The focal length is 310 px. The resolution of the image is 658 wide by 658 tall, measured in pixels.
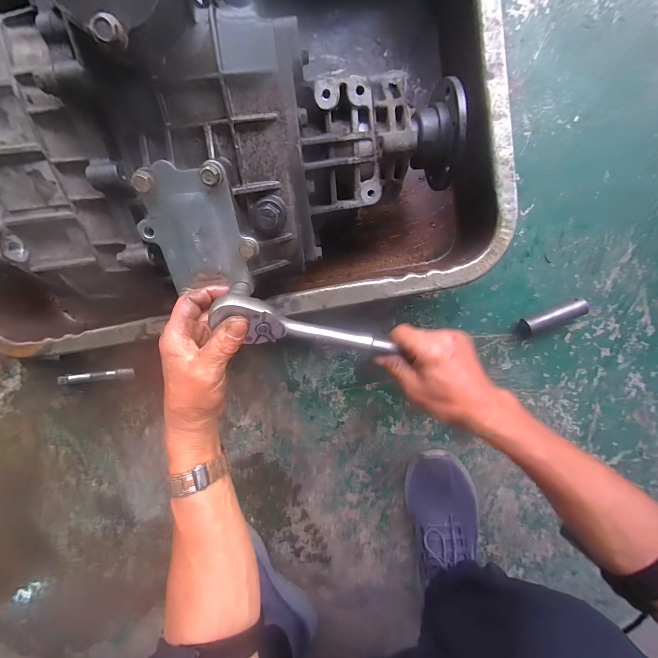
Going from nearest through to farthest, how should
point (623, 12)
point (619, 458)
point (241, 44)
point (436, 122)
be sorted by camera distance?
point (241, 44), point (436, 122), point (623, 12), point (619, 458)

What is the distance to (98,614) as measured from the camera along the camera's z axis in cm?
53.3

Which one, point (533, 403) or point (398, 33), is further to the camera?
point (533, 403)

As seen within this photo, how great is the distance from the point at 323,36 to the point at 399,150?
0.253 metres

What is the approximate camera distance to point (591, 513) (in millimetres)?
265

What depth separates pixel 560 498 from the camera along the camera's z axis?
28.5cm

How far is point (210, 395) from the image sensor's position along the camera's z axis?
25.5cm

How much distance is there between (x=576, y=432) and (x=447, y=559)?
0.270 m

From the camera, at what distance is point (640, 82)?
398 mm

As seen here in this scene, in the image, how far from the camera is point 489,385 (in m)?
0.302

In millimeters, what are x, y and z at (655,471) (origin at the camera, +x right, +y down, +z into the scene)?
(500, 218, 480)

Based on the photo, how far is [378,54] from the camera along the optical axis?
1.315ft

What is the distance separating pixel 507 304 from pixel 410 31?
373 mm

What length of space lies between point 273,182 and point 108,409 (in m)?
0.433

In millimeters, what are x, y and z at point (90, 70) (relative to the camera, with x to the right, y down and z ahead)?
(-171, -185, 224)

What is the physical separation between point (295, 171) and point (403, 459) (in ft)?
1.405

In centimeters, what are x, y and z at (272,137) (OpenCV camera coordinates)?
(-4.9, -16.5, 27.1)

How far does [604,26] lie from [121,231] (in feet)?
2.022

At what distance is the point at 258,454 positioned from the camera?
496 millimetres

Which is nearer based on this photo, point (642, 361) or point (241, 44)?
point (241, 44)

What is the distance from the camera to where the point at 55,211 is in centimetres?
28.8

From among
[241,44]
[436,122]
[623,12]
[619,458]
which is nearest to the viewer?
[241,44]
